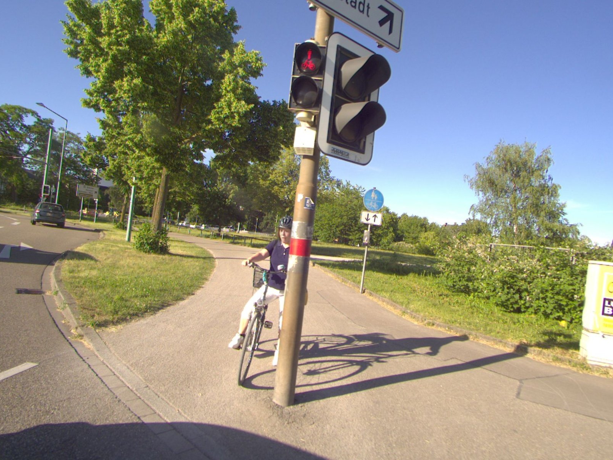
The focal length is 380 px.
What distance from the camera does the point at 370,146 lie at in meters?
3.46

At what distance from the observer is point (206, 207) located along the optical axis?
35308 mm

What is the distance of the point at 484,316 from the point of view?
8828 mm

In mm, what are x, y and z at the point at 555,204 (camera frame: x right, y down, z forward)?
(19973, -1930, 29684)

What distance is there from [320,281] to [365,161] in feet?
28.8

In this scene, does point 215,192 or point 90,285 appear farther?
point 215,192

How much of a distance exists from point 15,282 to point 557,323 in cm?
1196

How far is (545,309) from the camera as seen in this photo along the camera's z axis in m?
9.32

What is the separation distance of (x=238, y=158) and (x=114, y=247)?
610 centimetres

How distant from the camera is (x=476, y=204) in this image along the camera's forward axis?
32.7 meters

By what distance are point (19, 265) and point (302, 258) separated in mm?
8824

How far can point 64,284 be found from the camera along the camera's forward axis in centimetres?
696

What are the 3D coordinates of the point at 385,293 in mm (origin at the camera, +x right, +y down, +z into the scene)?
(2199, 1677, 10366)

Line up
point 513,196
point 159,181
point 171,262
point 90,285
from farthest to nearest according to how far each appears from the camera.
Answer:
point 513,196
point 159,181
point 171,262
point 90,285

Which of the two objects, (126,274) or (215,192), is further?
(215,192)

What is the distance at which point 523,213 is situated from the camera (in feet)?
98.6

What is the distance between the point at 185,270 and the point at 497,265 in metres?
9.68

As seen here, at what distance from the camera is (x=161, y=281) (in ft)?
28.6

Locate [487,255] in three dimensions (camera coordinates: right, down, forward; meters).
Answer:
(6.33, 0.85, 12.98)

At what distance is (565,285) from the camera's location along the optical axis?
896 centimetres

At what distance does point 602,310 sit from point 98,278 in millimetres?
8978

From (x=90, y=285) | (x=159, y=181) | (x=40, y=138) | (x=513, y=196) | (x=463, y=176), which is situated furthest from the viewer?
(x=40, y=138)

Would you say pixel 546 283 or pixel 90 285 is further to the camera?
pixel 546 283
